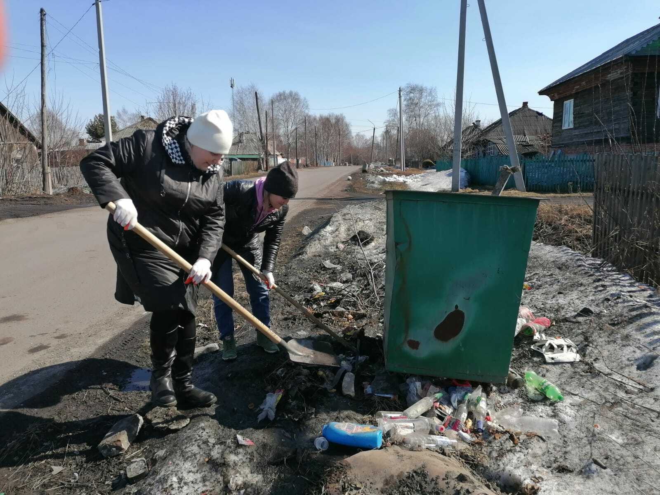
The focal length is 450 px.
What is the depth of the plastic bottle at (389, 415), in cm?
248.0
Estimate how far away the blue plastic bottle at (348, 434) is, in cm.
221.7
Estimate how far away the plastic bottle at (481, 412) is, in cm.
253.3
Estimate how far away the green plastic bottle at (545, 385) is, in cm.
275.0
